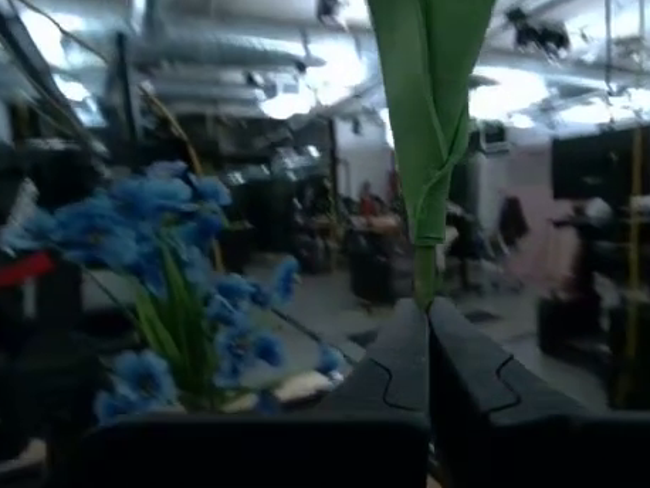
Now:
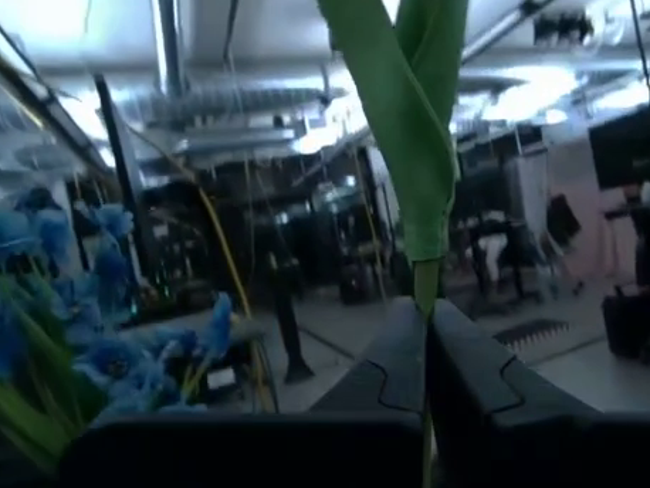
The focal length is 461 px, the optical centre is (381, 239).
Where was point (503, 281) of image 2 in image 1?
[449, 271]
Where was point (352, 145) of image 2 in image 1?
[323, 117]
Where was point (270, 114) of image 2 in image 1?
[243, 71]
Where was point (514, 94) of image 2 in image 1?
[486, 93]
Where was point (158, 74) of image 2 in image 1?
[130, 8]
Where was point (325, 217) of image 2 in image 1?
[282, 184]
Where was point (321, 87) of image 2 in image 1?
[301, 53]
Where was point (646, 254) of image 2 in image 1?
[583, 264]
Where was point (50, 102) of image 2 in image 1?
[11, 18]
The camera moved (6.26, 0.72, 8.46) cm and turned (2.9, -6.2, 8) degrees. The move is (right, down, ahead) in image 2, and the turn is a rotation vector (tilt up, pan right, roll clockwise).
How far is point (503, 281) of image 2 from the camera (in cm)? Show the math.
Match in image 1: (449, 271)
Lens distortion: small
With the camera's turn undone = (449, 271) rotated by (-2.9, 6.2, -8) degrees = (507, 282)
Disparity in x = 507 - 503 = 4 px, too small to triangulate
Depth by eye ~ 469.5 cm
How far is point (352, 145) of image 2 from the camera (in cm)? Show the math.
Match in image 1: (323, 117)
Lens distortion: small
With the camera's turn undone = (323, 117) rotated by (-2.9, 6.2, -8) degrees = (359, 148)
Disparity in x = 359 - 352 = 7 px, too small to triangulate
Depth by eye ~ 508.4 cm
